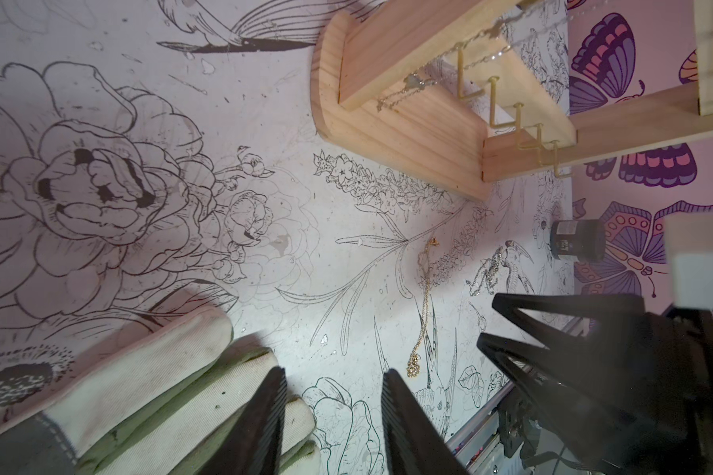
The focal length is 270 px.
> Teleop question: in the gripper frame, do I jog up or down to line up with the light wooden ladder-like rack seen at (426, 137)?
up
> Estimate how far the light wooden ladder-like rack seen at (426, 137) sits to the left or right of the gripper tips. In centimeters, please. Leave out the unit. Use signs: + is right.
+8.5
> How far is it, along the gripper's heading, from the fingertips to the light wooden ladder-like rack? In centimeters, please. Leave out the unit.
19.9
